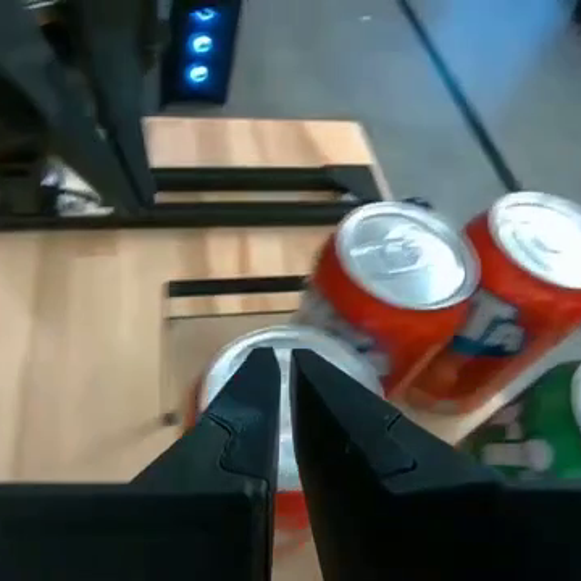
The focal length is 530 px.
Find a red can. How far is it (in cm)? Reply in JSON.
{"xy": [549, 255], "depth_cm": 21.5}
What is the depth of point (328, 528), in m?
0.078
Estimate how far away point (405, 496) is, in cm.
5.3
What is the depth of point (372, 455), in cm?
6.4
